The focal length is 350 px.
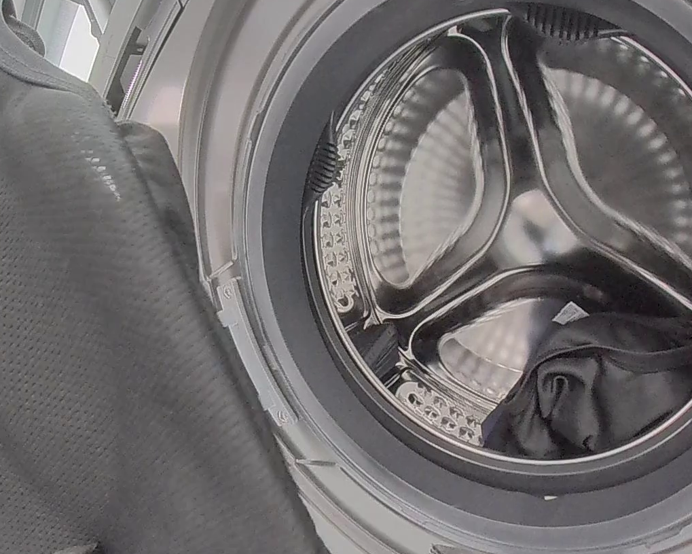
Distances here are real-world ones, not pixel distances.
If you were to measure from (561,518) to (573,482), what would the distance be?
0.049 m

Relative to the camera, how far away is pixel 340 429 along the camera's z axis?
24.6 centimetres

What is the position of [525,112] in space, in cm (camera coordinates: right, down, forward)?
(20.2, -18.6, 38.2)

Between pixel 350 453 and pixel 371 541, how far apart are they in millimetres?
91

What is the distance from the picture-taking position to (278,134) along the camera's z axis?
212mm

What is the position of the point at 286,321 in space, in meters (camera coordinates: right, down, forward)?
(-0.044, 0.033, 0.267)

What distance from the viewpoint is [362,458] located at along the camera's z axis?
23.7 cm

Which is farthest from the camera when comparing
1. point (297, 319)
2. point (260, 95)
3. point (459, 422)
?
point (459, 422)

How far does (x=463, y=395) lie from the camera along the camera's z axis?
0.491 metres

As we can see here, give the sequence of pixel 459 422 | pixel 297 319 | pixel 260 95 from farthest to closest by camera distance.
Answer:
pixel 459 422 > pixel 297 319 > pixel 260 95

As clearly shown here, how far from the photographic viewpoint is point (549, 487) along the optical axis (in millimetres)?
214

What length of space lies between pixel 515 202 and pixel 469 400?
0.880 feet

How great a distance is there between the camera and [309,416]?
9.92 inches

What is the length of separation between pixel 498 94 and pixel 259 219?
1.087 ft

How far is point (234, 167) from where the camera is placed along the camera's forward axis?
24.5cm

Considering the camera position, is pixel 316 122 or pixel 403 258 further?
pixel 403 258

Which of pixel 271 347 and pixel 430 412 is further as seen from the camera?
pixel 430 412

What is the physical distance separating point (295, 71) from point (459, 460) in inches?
11.36

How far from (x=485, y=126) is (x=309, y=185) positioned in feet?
0.859

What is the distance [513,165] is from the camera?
393 mm

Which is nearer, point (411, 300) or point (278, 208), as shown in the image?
point (278, 208)

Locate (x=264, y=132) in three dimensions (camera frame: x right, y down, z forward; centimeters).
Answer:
(-4.7, -9.2, 21.7)

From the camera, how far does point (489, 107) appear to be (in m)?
0.405
